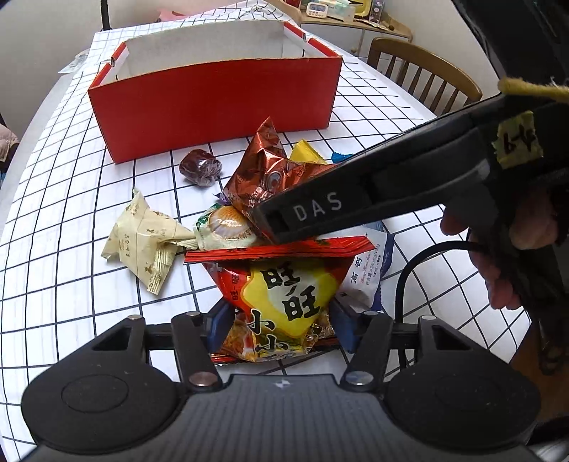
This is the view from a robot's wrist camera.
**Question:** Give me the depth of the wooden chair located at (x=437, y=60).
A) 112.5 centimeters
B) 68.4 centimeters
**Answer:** B

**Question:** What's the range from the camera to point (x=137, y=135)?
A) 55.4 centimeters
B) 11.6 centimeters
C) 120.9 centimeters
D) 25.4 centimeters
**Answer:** D

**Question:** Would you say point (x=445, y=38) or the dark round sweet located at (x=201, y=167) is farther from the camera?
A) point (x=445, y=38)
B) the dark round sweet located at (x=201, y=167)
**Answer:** A

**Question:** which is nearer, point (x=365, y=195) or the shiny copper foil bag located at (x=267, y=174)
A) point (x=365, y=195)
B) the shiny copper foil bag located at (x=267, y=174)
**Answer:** A

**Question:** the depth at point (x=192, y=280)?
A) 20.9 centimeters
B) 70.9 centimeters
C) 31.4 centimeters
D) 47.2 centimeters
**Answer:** A

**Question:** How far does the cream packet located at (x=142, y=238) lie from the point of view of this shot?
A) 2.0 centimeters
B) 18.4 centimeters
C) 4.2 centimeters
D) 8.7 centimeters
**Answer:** B

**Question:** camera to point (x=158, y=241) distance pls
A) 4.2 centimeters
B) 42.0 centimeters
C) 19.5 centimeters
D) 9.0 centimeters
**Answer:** C

